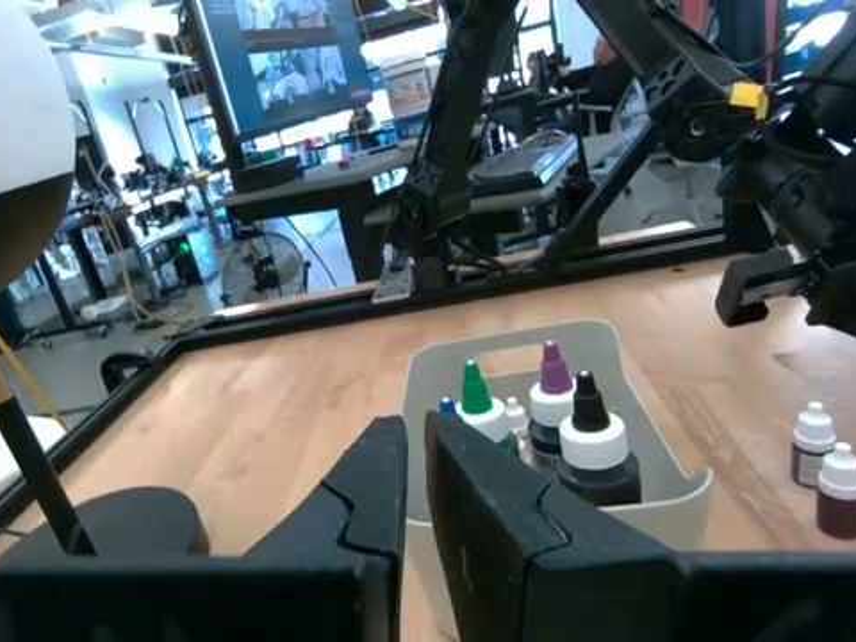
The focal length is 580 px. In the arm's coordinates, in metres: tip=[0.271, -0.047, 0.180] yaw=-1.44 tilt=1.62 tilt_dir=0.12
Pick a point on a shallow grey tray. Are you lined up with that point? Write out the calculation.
Shallow grey tray: at (669, 516)
Spot straight below the gripper: below the picture
Gap right in the picture ≈ 0.093 m
Gap up in the picture ≈ 0.092 m
Picture right, in the arm's axes = (cos(yaw), sin(yaw)) = (cos(-1.44), sin(-1.44)) = (0.130, -0.991)
Picture up, in the arm's axes = (-sin(yaw), cos(yaw)) = (0.991, 0.130)
Move = gap right × picture right + gap up × picture up = 0.093 × (0.130, -0.991) + 0.092 × (0.991, 0.130) = (0.103, -0.080) m
Target = tip + move = (0.271, -0.047) + (0.103, -0.080) = (0.374, -0.127) m
Length of the move = √(0.103² + (-0.080)²) = 0.130 m
Lined up (within 0.02 m)? 0.130 ≥ 0.02, so no
